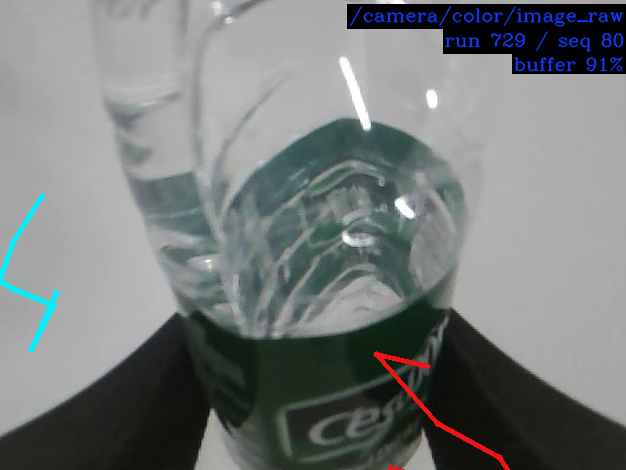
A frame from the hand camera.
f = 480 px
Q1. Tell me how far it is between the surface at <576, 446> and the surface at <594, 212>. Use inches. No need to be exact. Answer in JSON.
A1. {"result_in": 12}

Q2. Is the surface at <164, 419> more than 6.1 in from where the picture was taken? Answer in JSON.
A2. {"result": false}

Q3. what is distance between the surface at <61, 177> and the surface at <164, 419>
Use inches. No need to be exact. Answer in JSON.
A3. {"result_in": 9}

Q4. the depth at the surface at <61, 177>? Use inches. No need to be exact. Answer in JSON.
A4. {"result_in": 11}

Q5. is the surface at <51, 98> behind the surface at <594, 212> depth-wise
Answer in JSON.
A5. {"result": false}

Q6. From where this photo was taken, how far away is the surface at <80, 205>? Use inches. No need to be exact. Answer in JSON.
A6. {"result_in": 12}

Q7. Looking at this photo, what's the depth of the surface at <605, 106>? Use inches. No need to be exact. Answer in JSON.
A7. {"result_in": 12}

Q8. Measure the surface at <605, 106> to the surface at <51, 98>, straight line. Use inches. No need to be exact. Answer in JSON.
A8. {"result_in": 13}

